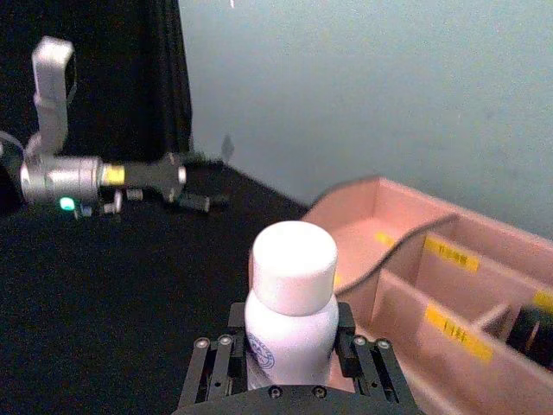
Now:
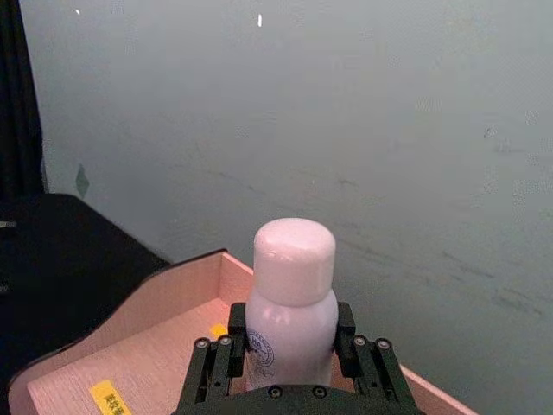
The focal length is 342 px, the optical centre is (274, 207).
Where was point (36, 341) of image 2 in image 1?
[228, 252]
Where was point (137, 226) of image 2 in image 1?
[278, 180]
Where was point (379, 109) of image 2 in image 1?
[531, 44]
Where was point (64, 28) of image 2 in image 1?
[218, 19]
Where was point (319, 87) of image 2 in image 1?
[467, 34]
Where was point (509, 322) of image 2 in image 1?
out of view
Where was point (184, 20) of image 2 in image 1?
out of view
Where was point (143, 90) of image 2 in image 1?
[291, 61]
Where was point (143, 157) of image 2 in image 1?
[287, 120]
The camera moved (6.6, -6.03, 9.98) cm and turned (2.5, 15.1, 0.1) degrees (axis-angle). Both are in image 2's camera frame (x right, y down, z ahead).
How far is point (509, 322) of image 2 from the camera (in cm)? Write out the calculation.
Same point in image 1: out of view, so can't triangulate
Estimated depth: about 26.6 cm
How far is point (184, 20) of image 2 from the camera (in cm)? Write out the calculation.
Same point in image 1: out of view, so can't triangulate
Estimated depth: about 42.5 cm
